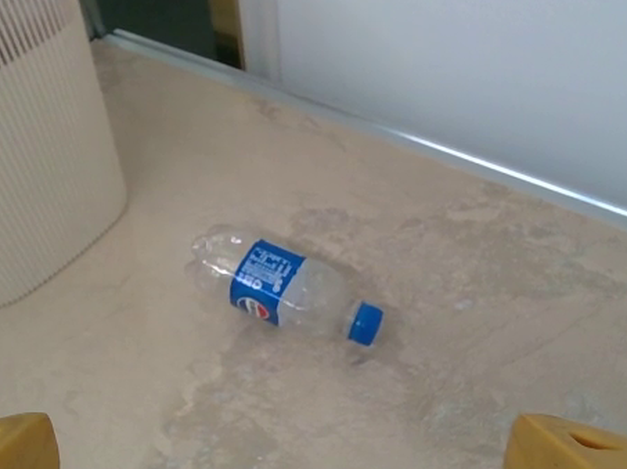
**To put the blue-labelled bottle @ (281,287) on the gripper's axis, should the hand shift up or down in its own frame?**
down

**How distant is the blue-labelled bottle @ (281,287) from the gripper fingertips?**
316 mm

